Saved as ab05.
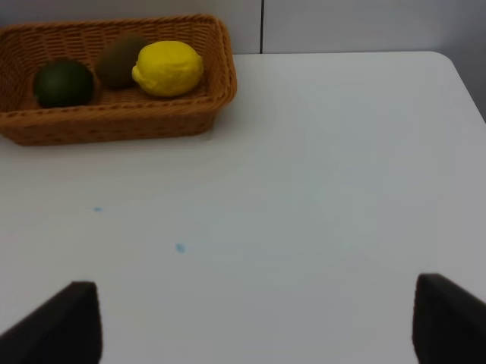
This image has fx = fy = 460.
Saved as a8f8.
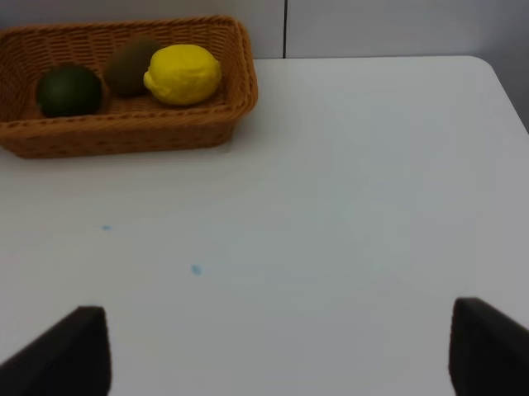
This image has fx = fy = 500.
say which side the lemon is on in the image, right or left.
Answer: left
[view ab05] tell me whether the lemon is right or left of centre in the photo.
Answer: left
